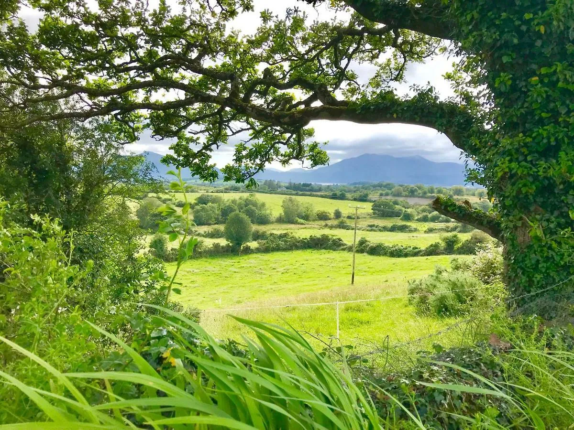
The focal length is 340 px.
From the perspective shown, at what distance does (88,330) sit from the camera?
982 millimetres

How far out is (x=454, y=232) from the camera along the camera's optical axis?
44.4 metres

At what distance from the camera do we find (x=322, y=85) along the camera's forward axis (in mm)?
6750

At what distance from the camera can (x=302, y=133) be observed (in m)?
8.45

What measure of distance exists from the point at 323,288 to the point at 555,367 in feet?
106

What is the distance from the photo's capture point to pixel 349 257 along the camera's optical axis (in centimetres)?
5078

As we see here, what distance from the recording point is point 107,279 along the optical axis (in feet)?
5.42

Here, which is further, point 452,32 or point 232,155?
point 232,155

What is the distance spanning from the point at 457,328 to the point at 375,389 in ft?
6.74

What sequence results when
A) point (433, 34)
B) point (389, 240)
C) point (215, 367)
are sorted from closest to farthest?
point (215, 367) → point (433, 34) → point (389, 240)

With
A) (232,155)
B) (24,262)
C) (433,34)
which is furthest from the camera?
(232,155)

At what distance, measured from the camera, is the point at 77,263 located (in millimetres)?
7656

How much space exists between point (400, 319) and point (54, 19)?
1115cm

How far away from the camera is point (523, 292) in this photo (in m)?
3.74

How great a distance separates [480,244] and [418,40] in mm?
7196

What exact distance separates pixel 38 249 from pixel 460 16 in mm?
4782

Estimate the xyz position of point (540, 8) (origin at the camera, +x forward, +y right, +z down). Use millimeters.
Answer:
(3574, 2659, -2167)

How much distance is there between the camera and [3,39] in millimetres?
6324

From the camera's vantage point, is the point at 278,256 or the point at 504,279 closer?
the point at 504,279

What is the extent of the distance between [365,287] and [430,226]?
4039 cm

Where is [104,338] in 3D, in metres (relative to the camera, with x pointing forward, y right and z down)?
(1.67, -0.89, 0.61)

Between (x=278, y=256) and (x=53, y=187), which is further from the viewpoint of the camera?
(x=278, y=256)

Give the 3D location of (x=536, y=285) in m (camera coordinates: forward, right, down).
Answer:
(3.60, 2.64, 0.75)
